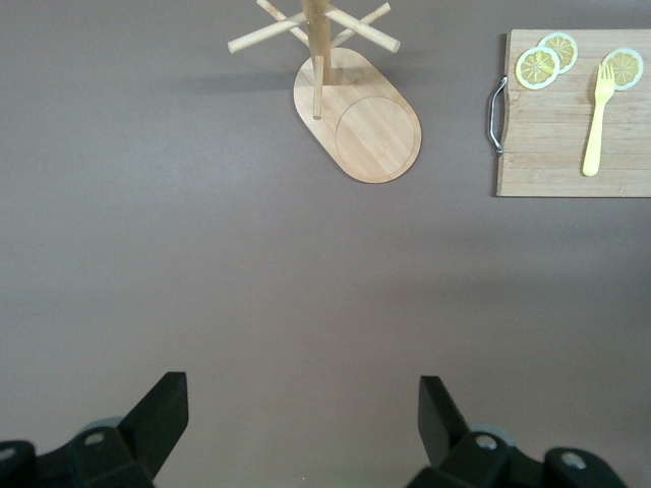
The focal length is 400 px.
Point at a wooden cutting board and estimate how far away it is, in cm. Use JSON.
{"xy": [547, 121], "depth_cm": 57.9}
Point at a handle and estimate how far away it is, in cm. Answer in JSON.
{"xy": [593, 149], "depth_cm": 58.0}
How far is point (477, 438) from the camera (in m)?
0.107
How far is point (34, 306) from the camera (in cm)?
64.8
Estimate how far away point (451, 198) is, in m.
0.613
